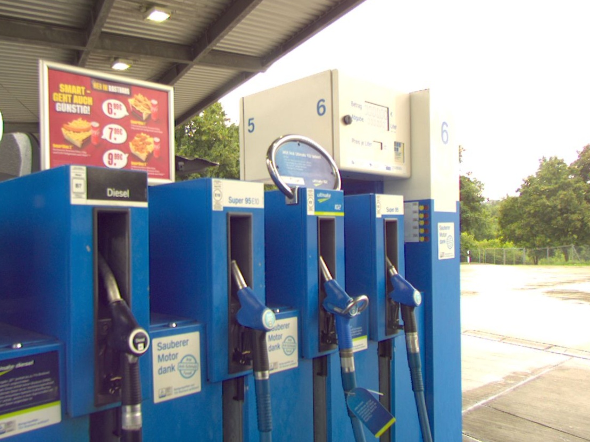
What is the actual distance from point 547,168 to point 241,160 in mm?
61085

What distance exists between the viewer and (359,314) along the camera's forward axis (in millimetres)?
11281

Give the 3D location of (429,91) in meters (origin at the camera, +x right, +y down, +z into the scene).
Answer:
(0.53, -0.50, 2.26)

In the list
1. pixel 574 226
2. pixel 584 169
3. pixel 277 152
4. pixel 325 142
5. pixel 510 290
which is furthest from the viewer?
pixel 584 169

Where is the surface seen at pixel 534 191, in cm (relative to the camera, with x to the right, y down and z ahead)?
(2279, -269, 5540)

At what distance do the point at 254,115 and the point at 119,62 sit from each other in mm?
974

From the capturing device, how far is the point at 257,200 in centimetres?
152

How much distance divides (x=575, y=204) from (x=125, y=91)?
5729cm

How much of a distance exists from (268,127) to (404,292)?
1461cm

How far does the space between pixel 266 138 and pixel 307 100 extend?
8.0 inches

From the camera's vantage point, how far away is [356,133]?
2084mm

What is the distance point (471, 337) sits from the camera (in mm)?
8907

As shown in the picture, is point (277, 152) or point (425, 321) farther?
point (425, 321)

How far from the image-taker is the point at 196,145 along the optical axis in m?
1.71

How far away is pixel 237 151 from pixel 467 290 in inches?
685

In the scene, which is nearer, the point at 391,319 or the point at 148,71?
the point at 148,71

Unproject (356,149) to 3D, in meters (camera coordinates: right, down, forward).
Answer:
(0.20, -0.23, 1.86)

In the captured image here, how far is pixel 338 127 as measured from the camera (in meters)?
2.06

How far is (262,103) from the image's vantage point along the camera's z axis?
2262mm

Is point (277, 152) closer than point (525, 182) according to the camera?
Yes

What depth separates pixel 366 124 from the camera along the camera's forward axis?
214 cm

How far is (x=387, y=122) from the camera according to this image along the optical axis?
214 cm

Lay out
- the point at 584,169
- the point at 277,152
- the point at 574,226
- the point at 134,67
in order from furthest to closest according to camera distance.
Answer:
the point at 584,169
the point at 574,226
the point at 277,152
the point at 134,67
